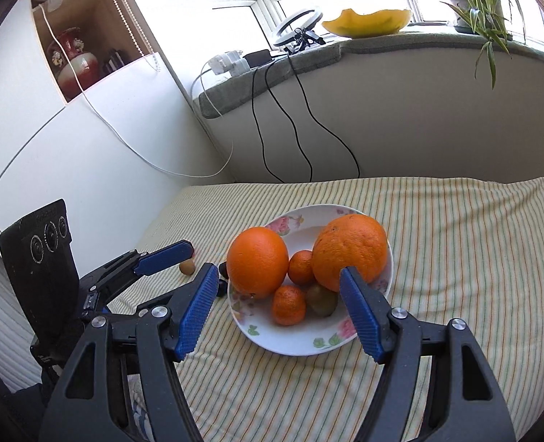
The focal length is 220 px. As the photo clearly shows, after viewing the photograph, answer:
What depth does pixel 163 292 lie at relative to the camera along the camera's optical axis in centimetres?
31.8

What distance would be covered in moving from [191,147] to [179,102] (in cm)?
14.2

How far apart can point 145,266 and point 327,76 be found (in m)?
0.41

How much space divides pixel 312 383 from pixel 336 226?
0.14 meters

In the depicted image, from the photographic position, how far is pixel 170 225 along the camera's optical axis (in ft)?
1.51

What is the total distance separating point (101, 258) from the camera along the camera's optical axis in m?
0.40

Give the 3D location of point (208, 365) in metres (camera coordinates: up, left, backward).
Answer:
(-0.163, 0.072, -0.204)

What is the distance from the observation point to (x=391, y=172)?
1.442 feet

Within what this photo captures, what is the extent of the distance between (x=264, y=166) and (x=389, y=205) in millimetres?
393

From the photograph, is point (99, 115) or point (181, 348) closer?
point (181, 348)

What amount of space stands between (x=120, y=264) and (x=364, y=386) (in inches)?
9.70

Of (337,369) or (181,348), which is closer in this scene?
(181,348)

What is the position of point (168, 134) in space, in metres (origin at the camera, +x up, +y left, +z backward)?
(0.230, 0.282, -0.523)

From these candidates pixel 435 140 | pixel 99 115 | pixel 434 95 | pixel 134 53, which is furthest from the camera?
pixel 134 53

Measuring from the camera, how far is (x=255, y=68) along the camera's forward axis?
0.40 meters

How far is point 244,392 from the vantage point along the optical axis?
0.17 metres

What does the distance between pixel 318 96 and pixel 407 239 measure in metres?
0.32

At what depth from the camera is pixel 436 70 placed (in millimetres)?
229

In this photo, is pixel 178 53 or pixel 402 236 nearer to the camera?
pixel 402 236

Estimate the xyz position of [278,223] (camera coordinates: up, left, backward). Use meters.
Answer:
(-0.004, -0.008, -0.279)

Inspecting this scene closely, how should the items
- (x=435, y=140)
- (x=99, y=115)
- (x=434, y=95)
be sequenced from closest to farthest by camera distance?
(x=434, y=95), (x=435, y=140), (x=99, y=115)

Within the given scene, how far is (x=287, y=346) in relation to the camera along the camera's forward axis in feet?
0.56

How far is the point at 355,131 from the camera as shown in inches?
16.02
